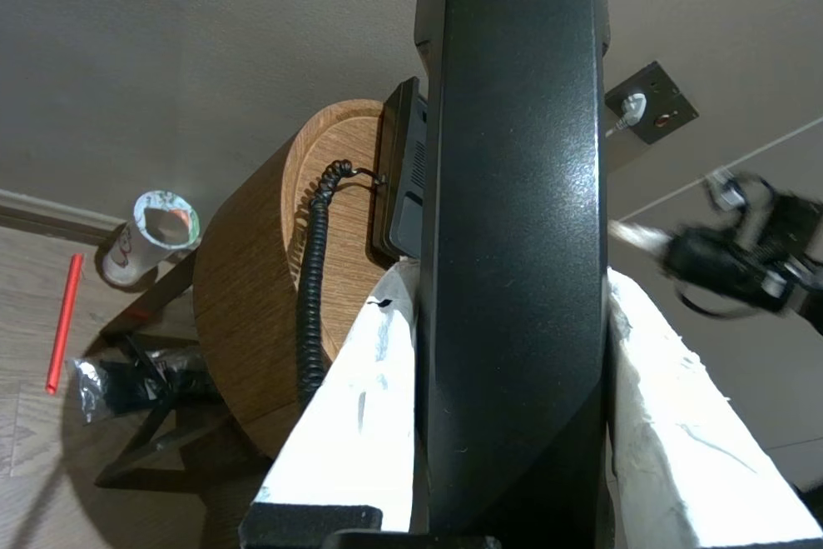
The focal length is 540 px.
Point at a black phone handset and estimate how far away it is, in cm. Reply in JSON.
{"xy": [513, 208], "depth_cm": 9.5}
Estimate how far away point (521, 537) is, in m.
0.088
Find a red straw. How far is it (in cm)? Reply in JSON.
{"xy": [62, 321], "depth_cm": 82.3}
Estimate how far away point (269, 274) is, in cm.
42.7
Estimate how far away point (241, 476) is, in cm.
94.0
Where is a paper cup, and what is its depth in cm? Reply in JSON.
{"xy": [151, 238], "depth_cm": 79.9}
